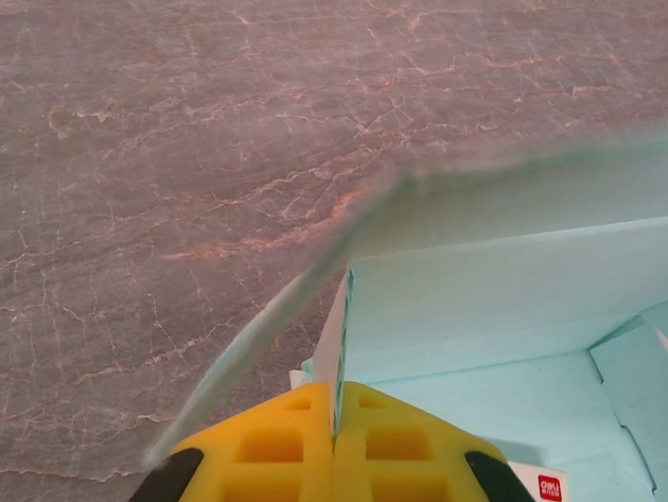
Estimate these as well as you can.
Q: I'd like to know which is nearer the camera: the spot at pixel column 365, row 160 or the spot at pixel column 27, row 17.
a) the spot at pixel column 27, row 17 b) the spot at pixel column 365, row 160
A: b
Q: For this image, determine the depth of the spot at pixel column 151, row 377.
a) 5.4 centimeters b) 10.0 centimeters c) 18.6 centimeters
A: c
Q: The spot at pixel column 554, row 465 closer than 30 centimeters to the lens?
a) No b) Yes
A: b
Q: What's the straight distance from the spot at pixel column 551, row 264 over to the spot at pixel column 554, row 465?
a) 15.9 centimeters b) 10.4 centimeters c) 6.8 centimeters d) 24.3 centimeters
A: b
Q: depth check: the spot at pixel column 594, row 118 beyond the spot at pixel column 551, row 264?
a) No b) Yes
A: b
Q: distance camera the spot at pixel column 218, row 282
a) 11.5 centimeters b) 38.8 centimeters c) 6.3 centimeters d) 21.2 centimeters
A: d
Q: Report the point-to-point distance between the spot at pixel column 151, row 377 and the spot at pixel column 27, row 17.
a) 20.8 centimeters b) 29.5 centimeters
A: b
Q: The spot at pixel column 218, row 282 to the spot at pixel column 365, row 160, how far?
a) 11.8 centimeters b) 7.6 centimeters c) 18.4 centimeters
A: a
